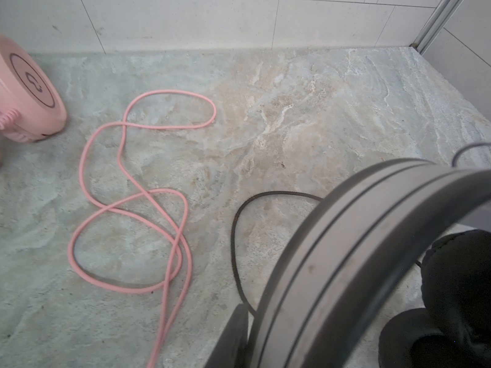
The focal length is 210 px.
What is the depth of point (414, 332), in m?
0.165
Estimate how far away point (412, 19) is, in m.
0.547
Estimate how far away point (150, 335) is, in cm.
19.0
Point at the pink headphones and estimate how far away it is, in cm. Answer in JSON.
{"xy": [25, 111], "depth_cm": 20.9}
